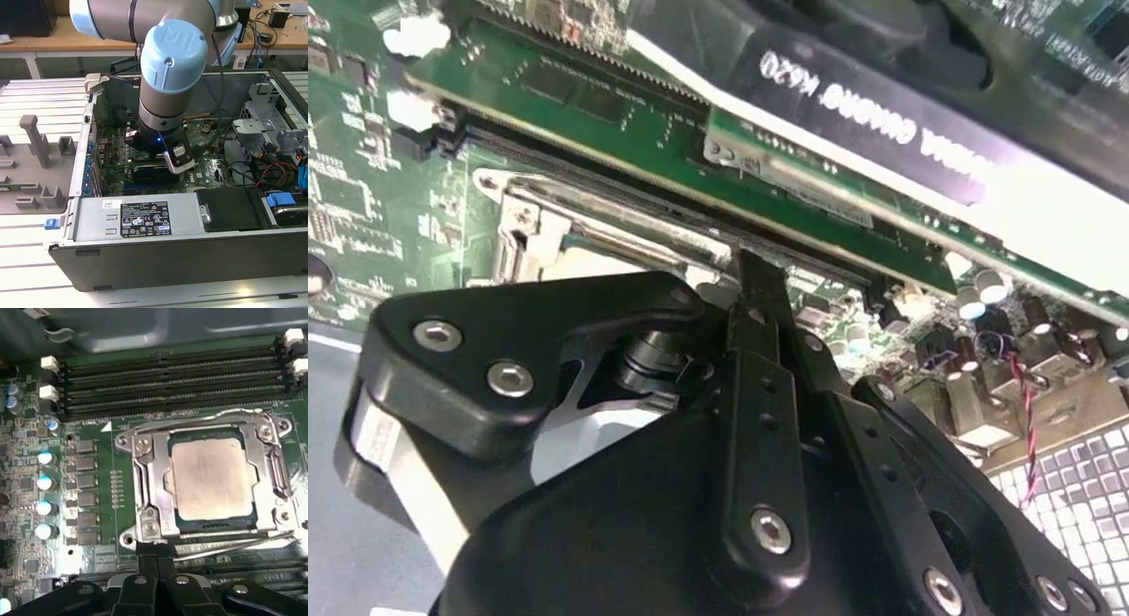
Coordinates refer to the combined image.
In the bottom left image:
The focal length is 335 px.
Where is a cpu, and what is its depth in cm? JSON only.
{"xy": [212, 478], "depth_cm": 18.1}
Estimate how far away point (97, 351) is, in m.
0.225
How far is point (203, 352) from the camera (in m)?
0.214
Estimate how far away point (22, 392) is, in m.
0.219
